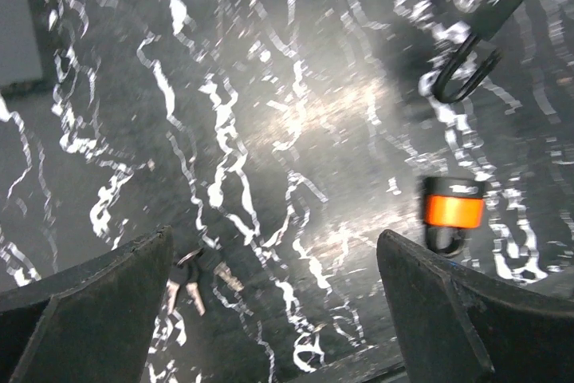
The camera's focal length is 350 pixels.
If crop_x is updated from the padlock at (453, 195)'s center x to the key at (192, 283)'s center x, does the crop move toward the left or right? left
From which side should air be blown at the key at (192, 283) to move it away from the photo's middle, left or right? right
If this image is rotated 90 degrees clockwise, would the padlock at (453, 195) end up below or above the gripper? below
